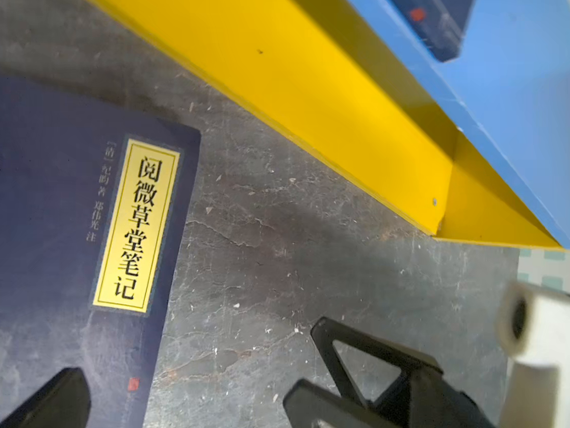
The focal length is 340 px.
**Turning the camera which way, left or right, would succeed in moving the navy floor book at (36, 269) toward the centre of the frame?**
Left.

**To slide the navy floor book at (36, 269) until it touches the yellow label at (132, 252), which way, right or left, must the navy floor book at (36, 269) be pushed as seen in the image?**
Right.

